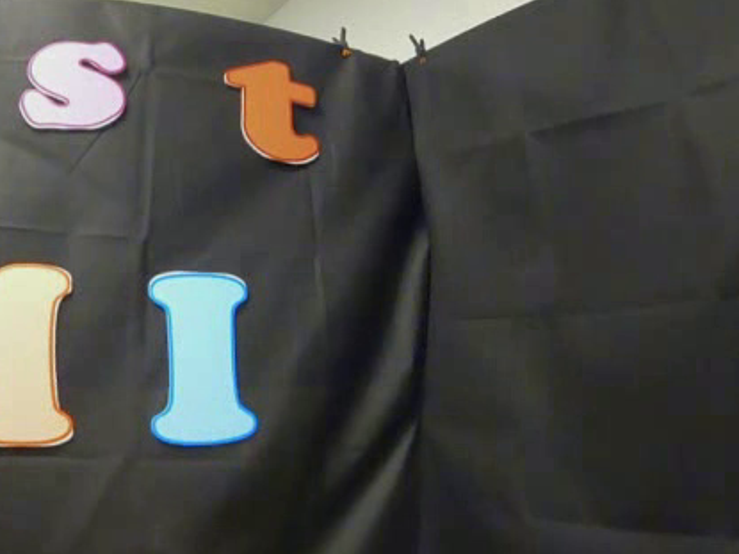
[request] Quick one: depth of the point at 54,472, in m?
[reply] 0.627 meters.
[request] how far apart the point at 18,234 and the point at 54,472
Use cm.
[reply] 38.6 centimeters.
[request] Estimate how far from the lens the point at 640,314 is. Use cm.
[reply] 84.6 centimeters.
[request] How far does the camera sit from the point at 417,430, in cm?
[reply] 105.2 centimeters.
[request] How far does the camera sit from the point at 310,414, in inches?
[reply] 34.2 inches.
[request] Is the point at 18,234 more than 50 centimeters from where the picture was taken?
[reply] Yes.
